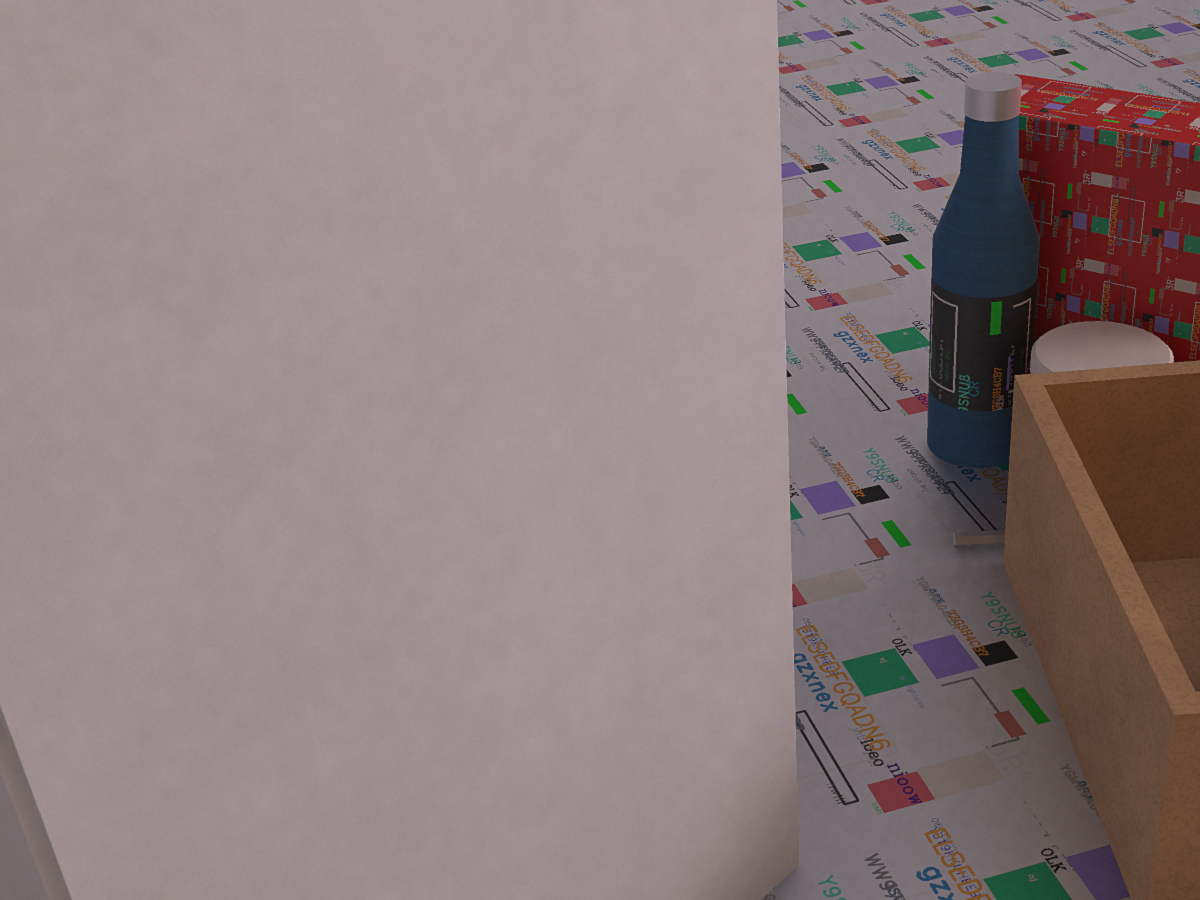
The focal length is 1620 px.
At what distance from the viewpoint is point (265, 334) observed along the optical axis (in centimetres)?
41.4

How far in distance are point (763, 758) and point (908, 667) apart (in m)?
0.18

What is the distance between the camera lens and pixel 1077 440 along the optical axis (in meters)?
0.84

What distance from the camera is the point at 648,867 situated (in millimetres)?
632

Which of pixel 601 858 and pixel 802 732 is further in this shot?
pixel 802 732

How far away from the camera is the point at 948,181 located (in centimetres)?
133.7

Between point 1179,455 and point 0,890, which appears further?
point 1179,455

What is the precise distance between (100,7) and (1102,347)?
0.67 m

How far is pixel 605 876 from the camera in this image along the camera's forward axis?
612mm

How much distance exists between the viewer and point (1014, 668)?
822mm

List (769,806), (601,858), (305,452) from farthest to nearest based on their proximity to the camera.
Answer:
(769,806) > (601,858) > (305,452)

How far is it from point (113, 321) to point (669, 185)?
0.19 m

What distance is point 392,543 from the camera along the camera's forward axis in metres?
0.47

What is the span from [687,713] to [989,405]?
0.41 metres

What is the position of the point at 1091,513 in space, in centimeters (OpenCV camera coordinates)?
(22.0, 2.8, 72.5)

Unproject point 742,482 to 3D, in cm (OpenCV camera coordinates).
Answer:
(5.2, 1.2, 59.2)

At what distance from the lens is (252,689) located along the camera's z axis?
451mm

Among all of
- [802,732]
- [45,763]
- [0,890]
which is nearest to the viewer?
[45,763]

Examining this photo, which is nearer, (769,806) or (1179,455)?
(769,806)

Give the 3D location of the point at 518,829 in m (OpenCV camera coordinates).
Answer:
(-0.028, 0.132, 0.563)

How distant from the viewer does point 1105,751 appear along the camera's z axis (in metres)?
0.71

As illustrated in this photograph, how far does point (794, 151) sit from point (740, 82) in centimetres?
92.1

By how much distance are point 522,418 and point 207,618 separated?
0.12 meters
